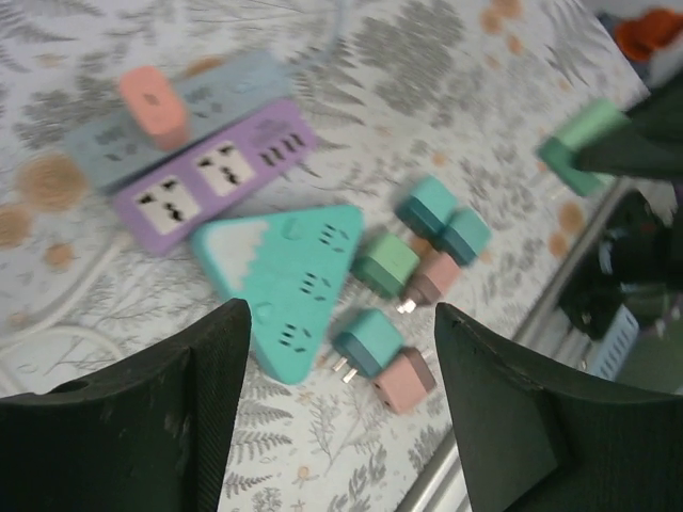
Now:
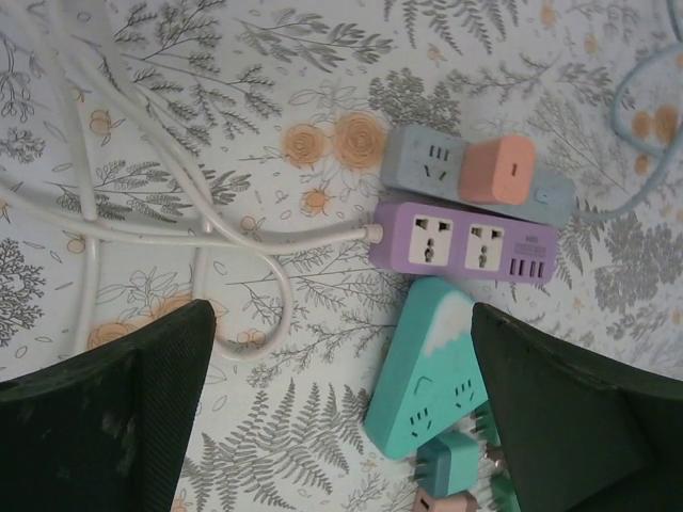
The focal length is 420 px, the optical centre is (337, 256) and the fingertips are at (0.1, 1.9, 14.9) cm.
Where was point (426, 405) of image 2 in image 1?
[285, 322]
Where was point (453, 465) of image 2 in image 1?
[365, 343]
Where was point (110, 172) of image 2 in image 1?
out of view
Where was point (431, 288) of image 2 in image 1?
[196, 239]
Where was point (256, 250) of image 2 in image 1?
[41, 330]
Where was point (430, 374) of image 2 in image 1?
[260, 299]
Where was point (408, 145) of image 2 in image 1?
[76, 153]
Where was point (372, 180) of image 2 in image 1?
[94, 199]
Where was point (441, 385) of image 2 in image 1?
[282, 298]
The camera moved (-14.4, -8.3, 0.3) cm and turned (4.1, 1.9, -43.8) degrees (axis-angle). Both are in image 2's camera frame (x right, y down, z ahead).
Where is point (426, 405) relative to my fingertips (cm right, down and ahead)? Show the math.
Match in image 1: (285, 322)
Lens distortion: small
Corrected for the turn = (285, 322) rotated by (-4.1, -1.9, 43.8) degrees = (229, 290)
Parallax in x = 229 - 426 = -197 px
Pixels from centre = 229 - 337 = -108 px
Depth = (focal length · move right - pixels from centre · move ahead) / parallax = (420 · (-14.4) - (-108) · 0.3) / (-197) = (-6048 - (-32.4)) / (-197) = -6015.6 / (-197) = 30.5 cm
Right of the camera = (x - centre x) · depth / focal length = (426 - 337) · 30.5 / 420 = 6.5 cm
Down from the camera = (y - centre y) · depth / focal length = (405 - 256) · 30.5 / 420 = 10.8 cm
From the fingertips = (right, down, depth) - fingertips = (6.5, 10.8, 30.5) - (0.1, 1.9, 14.9) = (6.4, 8.9, 15.6) cm
Would the fingertips close on that exact spot? no
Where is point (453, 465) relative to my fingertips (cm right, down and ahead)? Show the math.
Match in image 1: (365, 343)
Lens distortion: small
Corrected for the turn = (365, 343) rotated by (-4.1, -1.9, 43.8) degrees = (272, 362)
Parallax in x = 272 - 453 = -181 px
Pixels from centre = 272 - 337 = -65 px
Depth = (focal length · move right - pixels from centre · move ahead) / parallax = (420 · (-14.4) - (-65) · 0.3) / (-181) = (-6048 - (-19.5)) / (-181) = -6028.5 / (-181) = 33.3 cm
Right of the camera ≈ 9.3 cm
Down from the camera ≈ 16.7 cm
From the fingertips = (right, down, depth) - fingertips = (9.3, 16.7, 33.3) - (0.1, 1.9, 14.9) = (9.2, 14.8, 18.4) cm
Would the fingertips close on that exact spot? no
